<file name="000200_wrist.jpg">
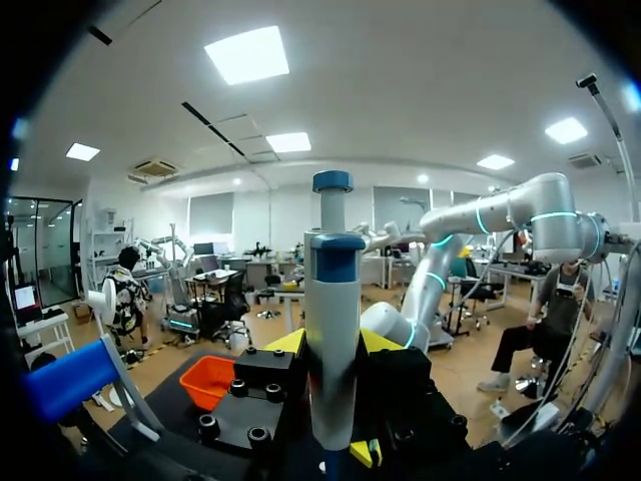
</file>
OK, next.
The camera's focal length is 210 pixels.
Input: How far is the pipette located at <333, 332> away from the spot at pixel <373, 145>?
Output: Best guess: 3.44 metres.
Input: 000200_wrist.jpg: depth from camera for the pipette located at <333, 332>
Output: It's about 0.09 metres away.
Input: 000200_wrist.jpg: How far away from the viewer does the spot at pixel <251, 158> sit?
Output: About 3.33 metres.
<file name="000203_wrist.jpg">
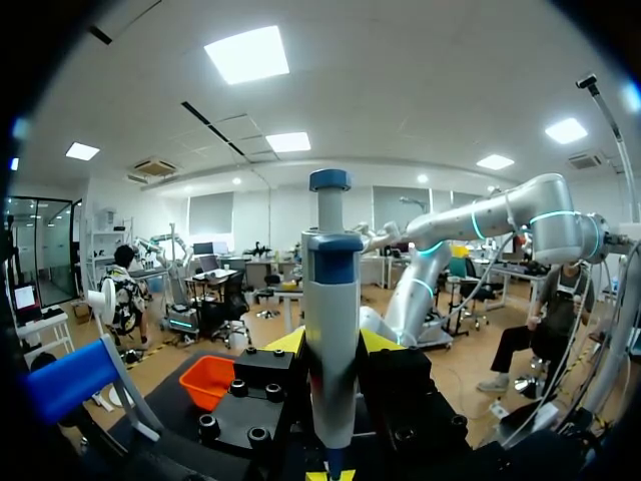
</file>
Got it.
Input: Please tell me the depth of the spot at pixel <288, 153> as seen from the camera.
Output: Its depth is about 3.30 metres.
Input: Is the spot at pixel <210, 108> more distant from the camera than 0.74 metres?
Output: Yes.
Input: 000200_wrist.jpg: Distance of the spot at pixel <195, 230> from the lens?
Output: Its depth is about 5.18 metres.
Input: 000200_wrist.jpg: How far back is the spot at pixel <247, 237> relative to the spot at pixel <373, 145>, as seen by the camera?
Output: Close to 2.08 metres.
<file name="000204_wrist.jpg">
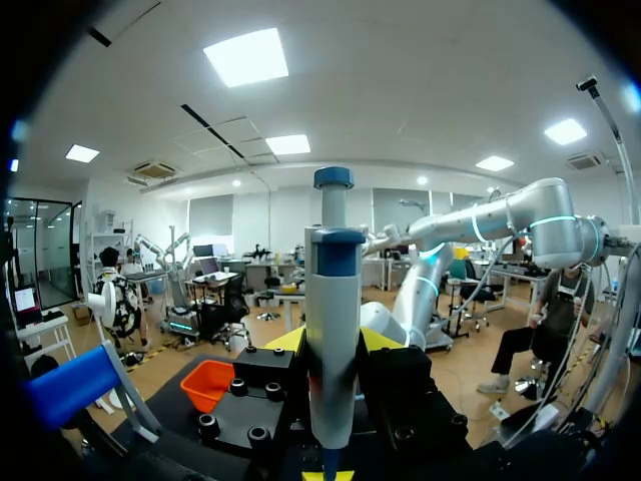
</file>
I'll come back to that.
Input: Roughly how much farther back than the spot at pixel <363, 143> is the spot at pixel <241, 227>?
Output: The spot at pixel <241, 227> is farther by 2.19 metres.
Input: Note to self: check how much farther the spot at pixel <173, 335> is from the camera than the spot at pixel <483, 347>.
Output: The spot at pixel <173, 335> is 0.32 metres farther back.
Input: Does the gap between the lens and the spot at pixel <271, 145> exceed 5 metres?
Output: No.
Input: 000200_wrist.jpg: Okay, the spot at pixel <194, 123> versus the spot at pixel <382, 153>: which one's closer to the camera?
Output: Looks like the spot at pixel <194, 123>.
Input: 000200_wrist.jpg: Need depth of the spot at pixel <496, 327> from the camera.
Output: Roughly 2.08 metres.
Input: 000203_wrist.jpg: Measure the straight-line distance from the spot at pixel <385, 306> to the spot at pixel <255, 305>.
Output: Just about 2.23 metres.
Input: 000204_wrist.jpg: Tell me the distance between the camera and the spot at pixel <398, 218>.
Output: Somewhere near 5.17 metres.
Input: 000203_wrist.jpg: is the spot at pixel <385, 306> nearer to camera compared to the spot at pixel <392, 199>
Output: Yes.
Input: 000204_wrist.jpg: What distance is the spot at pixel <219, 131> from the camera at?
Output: It's about 2.16 metres away.
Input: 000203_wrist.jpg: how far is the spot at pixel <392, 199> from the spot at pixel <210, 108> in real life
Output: Approximately 4.52 metres.
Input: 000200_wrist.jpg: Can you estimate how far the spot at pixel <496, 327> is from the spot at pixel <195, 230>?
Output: Around 6.99 metres, point to point.
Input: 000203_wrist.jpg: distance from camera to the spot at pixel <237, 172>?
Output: Roughly 3.63 metres.
